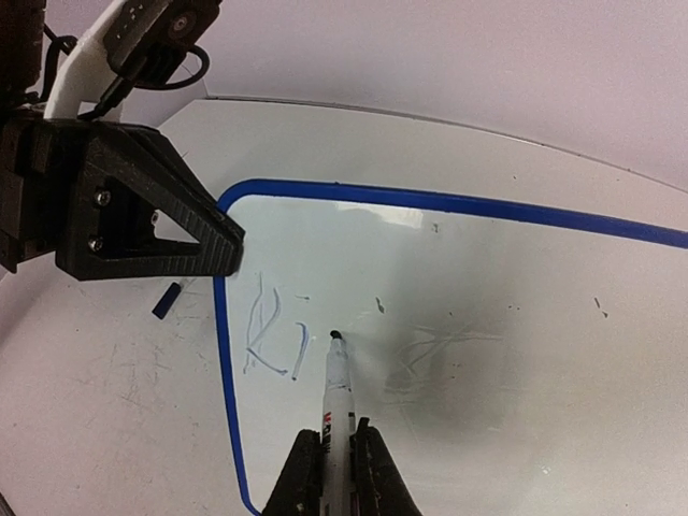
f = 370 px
[request] how far is it pixel (131, 233) to pixel (517, 45)
Measure in cm.
[reply] 52.0
[request] how far is it pixel (363, 217) to pixel (286, 125)
Measure in cm.
[reply] 49.2
[request] how far is it pixel (174, 443) to pixel (402, 37)
Measure in cm.
[reply] 58.7
[request] what is the distance from camera to pixel (402, 37) minus the distance to pixel (405, 204)
Measure in cm.
[reply] 36.4
